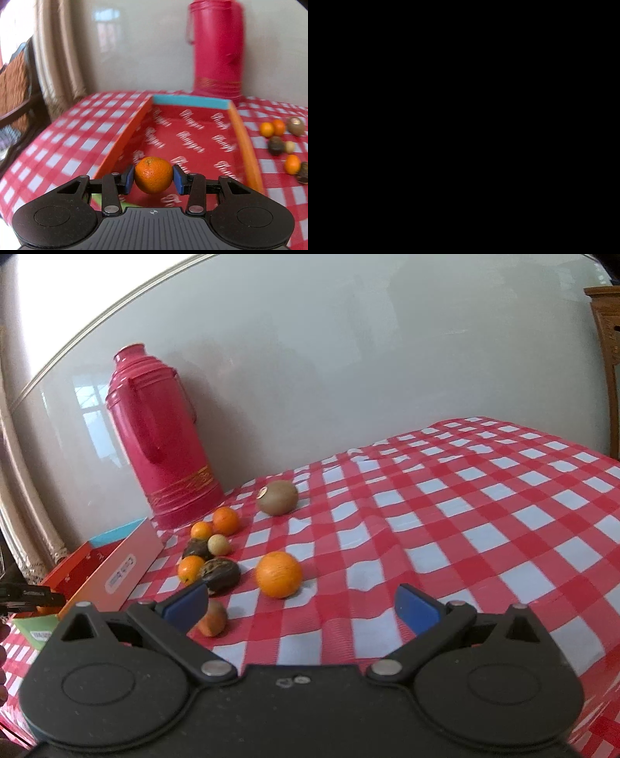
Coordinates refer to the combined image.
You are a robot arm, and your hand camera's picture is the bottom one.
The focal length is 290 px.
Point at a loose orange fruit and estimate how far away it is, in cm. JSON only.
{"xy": [279, 574], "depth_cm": 21.9}
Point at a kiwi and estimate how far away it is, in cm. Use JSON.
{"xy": [278, 497], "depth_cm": 36.9}
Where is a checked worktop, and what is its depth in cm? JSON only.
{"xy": [465, 506], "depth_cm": 25.1}
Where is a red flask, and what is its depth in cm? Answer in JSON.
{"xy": [163, 448], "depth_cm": 44.2}
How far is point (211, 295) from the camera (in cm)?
45.2
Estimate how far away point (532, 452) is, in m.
0.291
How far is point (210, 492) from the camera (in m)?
0.513
